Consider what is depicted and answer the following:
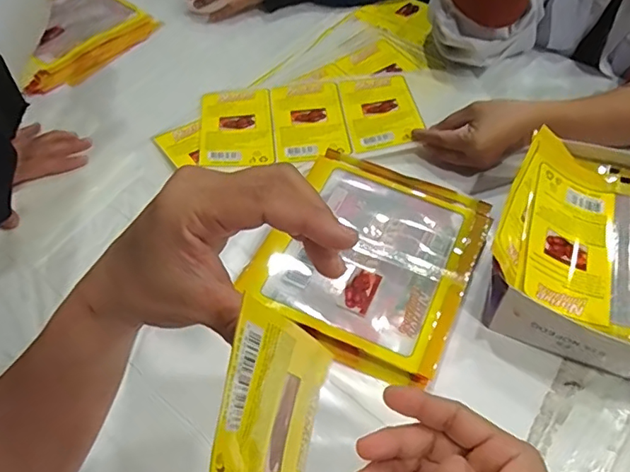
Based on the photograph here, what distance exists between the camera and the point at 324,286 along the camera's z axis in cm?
44.8

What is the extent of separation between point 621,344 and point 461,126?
10.43 inches

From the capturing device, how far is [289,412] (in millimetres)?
249

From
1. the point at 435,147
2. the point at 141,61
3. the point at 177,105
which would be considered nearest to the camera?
the point at 435,147

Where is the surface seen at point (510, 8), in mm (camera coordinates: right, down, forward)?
(216, -252, 588)

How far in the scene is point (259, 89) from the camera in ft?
2.176

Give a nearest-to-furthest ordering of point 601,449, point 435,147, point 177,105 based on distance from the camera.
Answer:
point 601,449, point 435,147, point 177,105

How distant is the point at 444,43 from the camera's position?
2.114 ft

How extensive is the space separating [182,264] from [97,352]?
7.6cm

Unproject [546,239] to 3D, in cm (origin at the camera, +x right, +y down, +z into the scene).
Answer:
(20.1, 0.3, 46.2)

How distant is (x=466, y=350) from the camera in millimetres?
439

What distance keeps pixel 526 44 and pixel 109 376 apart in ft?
2.152

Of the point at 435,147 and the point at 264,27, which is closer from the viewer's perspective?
the point at 435,147

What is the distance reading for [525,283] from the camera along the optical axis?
43.7 cm

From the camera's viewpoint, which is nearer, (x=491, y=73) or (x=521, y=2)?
(x=521, y=2)

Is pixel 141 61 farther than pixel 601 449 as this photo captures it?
Yes

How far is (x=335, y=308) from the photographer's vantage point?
442mm

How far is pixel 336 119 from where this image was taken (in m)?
0.623

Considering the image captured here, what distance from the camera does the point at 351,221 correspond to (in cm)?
49.7

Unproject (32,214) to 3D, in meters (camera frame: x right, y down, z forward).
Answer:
(-0.293, -0.022, 0.549)

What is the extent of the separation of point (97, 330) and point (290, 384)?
0.092 meters

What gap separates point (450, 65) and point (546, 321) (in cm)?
38.9

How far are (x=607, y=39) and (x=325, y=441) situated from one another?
598mm
